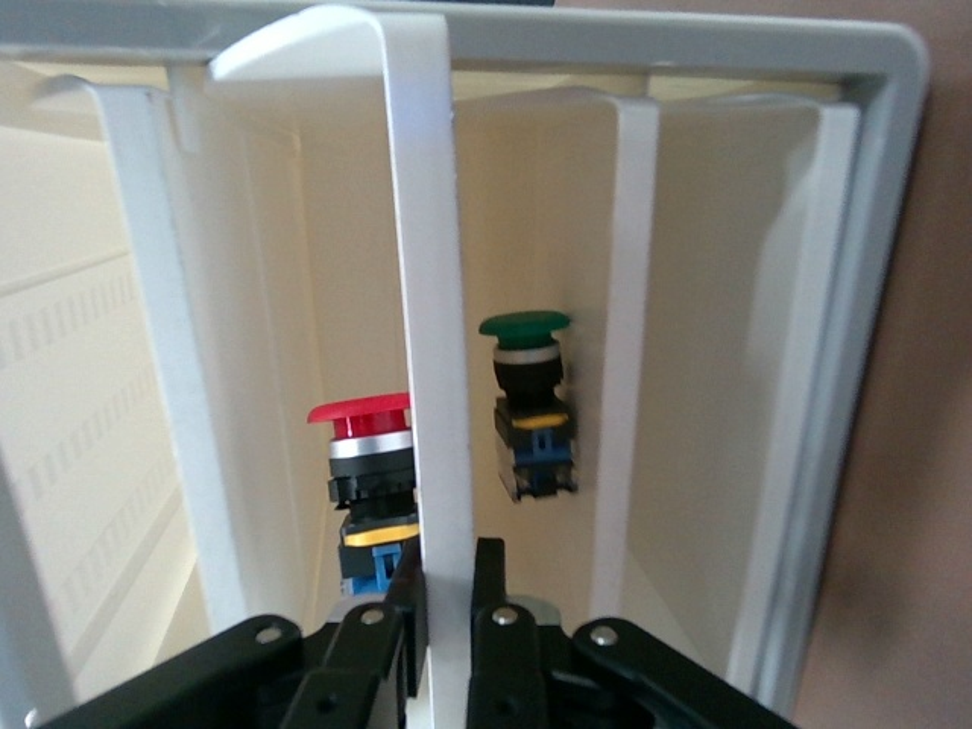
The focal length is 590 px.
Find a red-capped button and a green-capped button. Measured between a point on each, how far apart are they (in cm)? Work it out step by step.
Red-capped button: at (366, 416), depth ≈ 19.1 cm
Green-capped button: at (521, 330), depth ≈ 24.3 cm
Difference in the image plane ≈ 6.2 cm
Depth difference = 24.3 - 19.1 = 5.2 cm
Total distance = √(difference in the image plane² + depth difference²) = √(6.2² + 5.2²) = 8.1 cm
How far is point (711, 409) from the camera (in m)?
0.26
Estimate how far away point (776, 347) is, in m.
0.21
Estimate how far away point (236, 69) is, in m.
0.14
